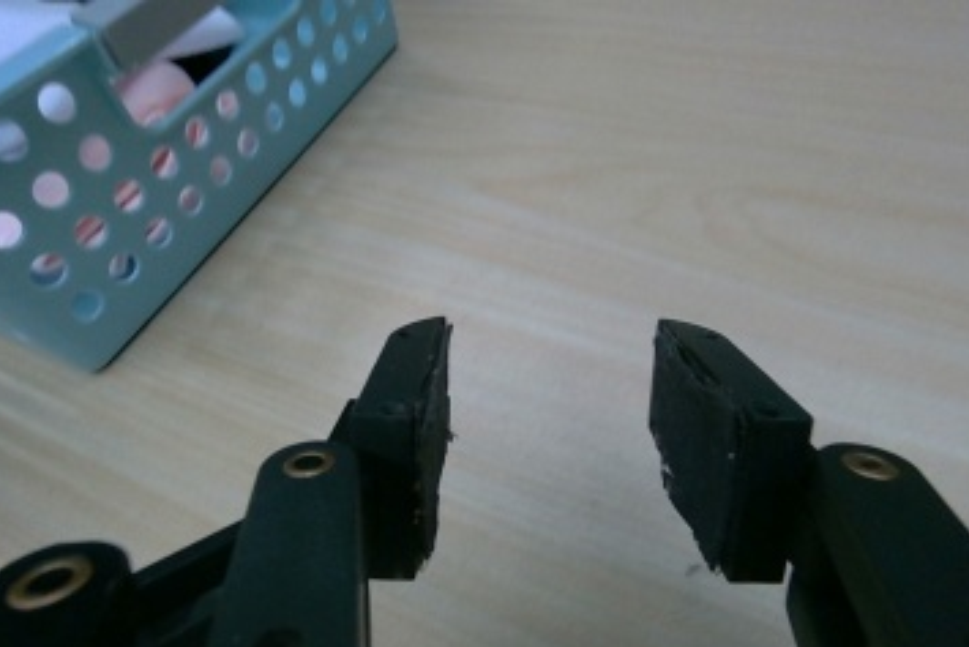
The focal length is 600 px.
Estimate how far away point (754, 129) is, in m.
0.21
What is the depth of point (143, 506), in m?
0.16
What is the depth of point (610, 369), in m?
0.16
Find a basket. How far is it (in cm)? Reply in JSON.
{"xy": [72, 236], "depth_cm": 15.9}
